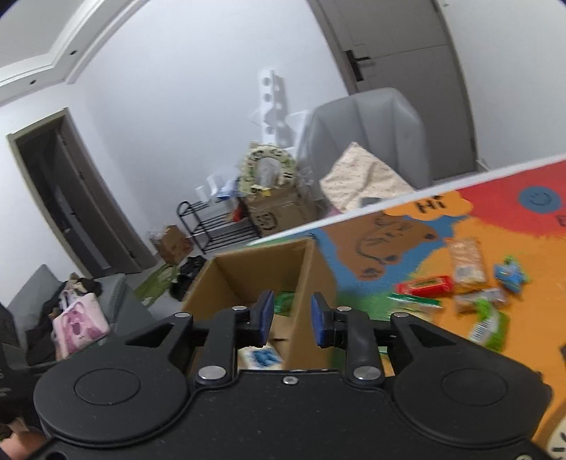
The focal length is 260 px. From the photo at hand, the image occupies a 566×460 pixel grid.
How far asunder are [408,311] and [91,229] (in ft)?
10.706

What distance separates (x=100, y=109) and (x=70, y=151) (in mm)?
548

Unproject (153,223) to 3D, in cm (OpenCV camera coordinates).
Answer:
(-142.0, -10.9, 247.7)

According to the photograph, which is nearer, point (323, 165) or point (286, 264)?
point (286, 264)

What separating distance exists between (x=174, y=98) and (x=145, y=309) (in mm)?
1562

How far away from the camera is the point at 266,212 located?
1.815 meters

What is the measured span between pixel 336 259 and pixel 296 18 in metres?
1.711

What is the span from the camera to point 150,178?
2189 mm

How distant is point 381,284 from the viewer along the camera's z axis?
332 millimetres

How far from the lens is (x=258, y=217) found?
185.7 centimetres

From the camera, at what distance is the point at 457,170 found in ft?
5.597

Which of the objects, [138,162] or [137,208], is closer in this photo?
[138,162]

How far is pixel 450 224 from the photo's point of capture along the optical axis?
0.362 meters

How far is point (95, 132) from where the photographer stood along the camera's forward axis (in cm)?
196.4

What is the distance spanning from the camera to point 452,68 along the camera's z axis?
4.227 feet

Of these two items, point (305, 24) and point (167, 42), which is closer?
point (305, 24)

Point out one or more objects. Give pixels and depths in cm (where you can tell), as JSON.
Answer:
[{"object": "clear cracker packet", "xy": [465, 260]}, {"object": "green packet", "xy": [490, 326], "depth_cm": 18.5}, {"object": "blue candy", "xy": [509, 274], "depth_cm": 21.4}, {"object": "red bar", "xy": [425, 286], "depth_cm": 27.3}]

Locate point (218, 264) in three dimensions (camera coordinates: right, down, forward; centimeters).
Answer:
(-10.1, 4.3, 35.9)
